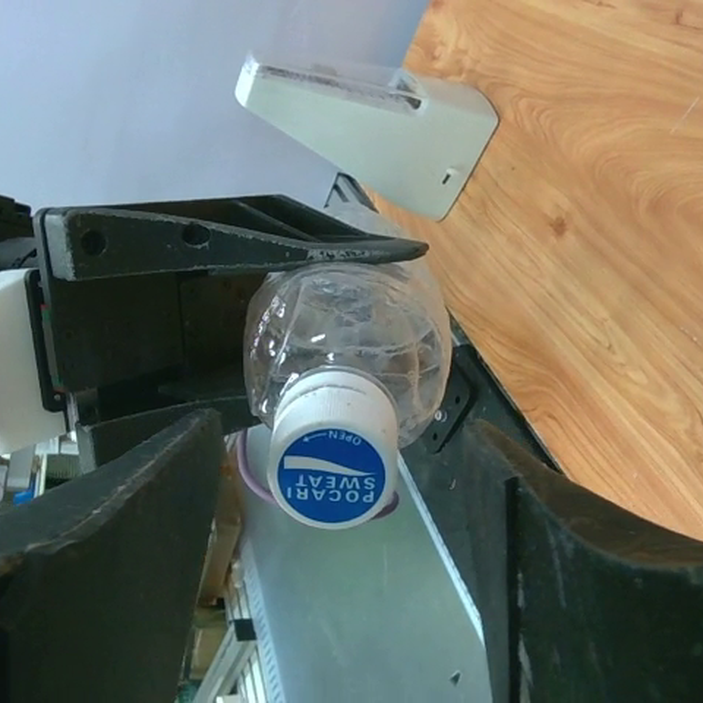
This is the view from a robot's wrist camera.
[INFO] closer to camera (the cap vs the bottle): the cap
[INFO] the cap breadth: 1.1 inches
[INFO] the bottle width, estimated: 2.4 inches
